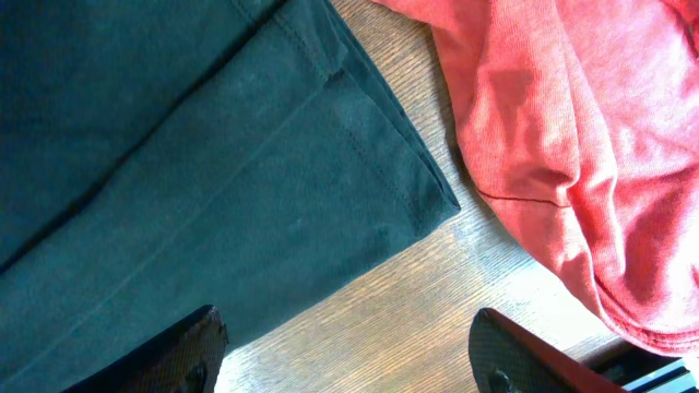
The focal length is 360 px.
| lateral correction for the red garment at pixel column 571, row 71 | right |
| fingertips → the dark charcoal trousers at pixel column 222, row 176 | 136 millimeters |
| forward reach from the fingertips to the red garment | 81 millimeters |
